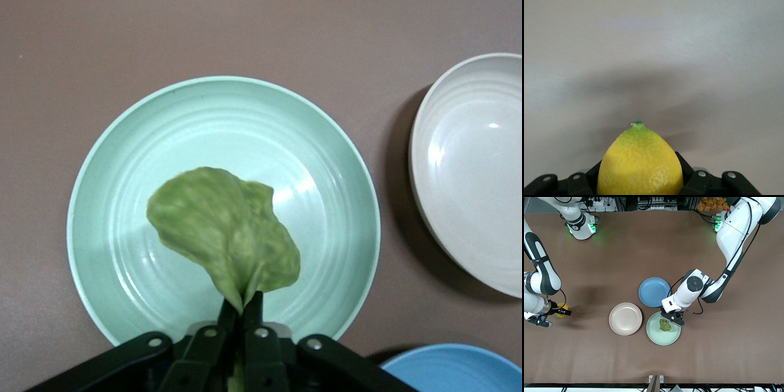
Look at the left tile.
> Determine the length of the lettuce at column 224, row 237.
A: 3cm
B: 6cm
B
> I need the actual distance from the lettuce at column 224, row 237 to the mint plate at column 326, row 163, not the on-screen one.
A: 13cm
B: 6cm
A
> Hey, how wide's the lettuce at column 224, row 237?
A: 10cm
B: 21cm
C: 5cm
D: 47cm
C
